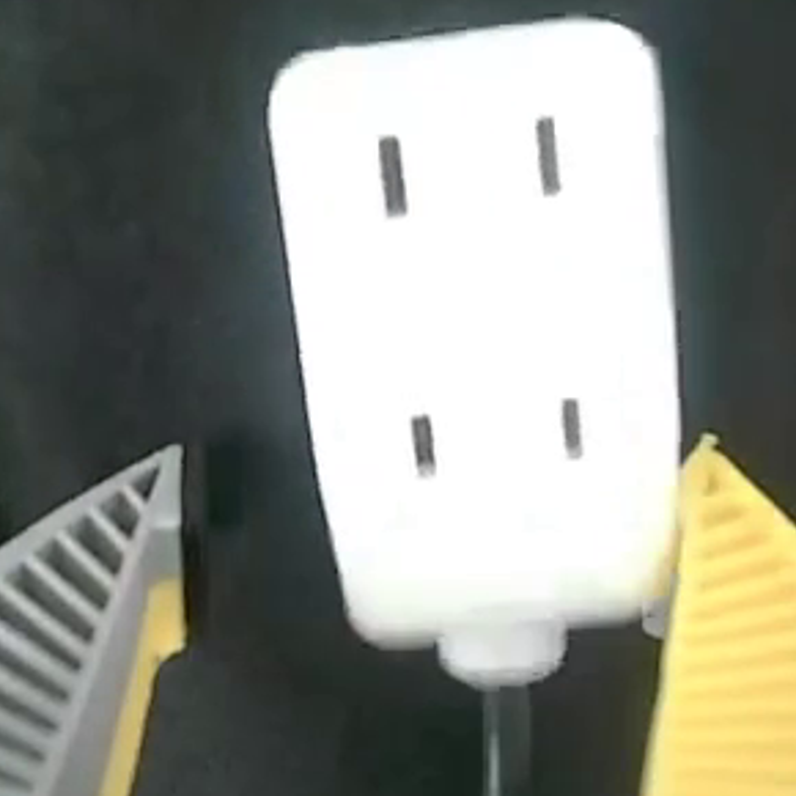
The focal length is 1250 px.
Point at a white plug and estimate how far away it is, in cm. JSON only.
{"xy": [470, 179], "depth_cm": 10.1}
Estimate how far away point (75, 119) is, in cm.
11.8
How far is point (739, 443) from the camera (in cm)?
12.6
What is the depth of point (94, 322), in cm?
12.2
